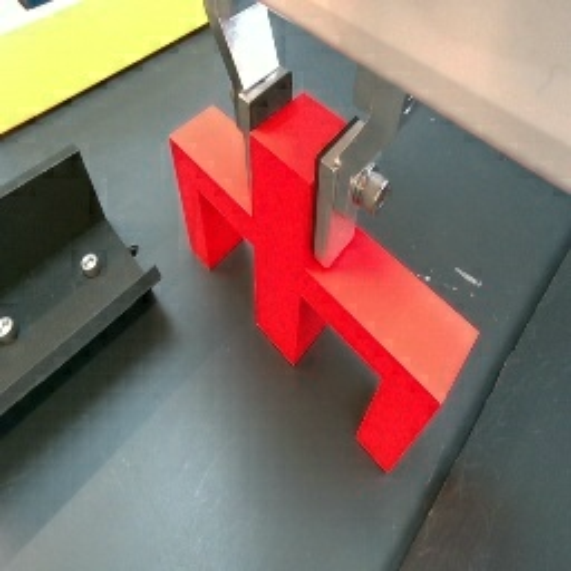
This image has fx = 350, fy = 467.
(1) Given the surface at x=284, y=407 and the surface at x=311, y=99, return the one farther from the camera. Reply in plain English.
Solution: Looking at the surface at x=284, y=407 and the surface at x=311, y=99, the one further back is the surface at x=284, y=407.
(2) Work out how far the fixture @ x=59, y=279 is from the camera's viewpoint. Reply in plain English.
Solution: The distance from the camera to the fixture @ x=59, y=279 is 209 mm.
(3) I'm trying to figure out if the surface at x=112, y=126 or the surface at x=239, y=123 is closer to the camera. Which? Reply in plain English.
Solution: Of the surface at x=112, y=126 and the surface at x=239, y=123, nearest the camera position is the surface at x=239, y=123.
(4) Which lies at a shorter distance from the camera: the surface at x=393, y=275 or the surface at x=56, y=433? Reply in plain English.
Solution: In the comparison between the surface at x=393, y=275 and the surface at x=56, y=433, the closer to the camera is the surface at x=393, y=275.
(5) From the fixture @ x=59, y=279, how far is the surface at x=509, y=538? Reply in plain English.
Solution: Taking depth into account, the fixture @ x=59, y=279 and the surface at x=509, y=538 are 247 mm apart.
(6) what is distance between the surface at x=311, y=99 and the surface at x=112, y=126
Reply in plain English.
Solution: A string stretched from the surface at x=311, y=99 to the surface at x=112, y=126 would measure 217 mm.
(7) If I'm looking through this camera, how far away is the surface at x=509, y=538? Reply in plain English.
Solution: From the lens, the surface at x=509, y=538 is about 133 mm away.
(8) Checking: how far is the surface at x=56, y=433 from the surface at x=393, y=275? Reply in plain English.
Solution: The straight-line distance between the surface at x=56, y=433 and the surface at x=393, y=275 is 174 mm.
